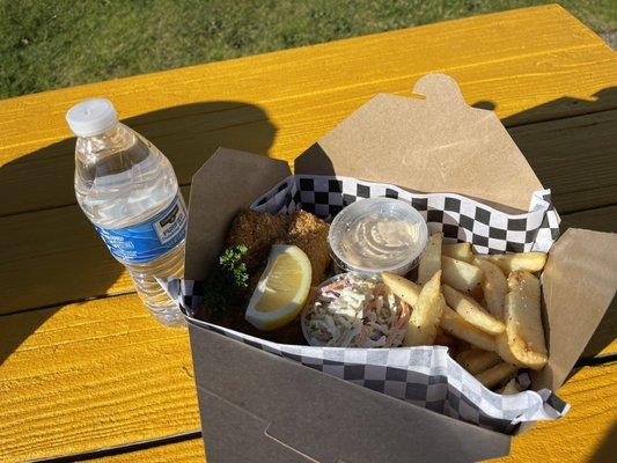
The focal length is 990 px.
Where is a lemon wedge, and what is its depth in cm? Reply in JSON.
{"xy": [280, 288], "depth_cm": 66.1}
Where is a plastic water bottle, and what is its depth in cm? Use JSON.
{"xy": [131, 200], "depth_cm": 71.5}
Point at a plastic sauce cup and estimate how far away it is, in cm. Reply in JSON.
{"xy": [377, 236], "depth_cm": 71.3}
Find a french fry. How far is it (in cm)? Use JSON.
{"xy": [523, 323], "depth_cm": 62.6}
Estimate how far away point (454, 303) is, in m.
0.65
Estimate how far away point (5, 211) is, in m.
0.82
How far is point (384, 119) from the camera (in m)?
0.71
